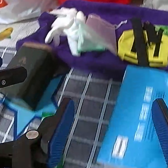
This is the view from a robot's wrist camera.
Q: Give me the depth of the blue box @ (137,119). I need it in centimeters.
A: 21.2 cm
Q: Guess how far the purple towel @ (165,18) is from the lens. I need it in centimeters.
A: 35.7 cm
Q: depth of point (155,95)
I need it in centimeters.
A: 22.4 cm
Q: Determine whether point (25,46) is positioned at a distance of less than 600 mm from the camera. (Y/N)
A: Y
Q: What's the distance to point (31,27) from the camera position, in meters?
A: 0.499 m
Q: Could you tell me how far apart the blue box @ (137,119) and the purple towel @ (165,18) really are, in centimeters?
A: 27.8 cm
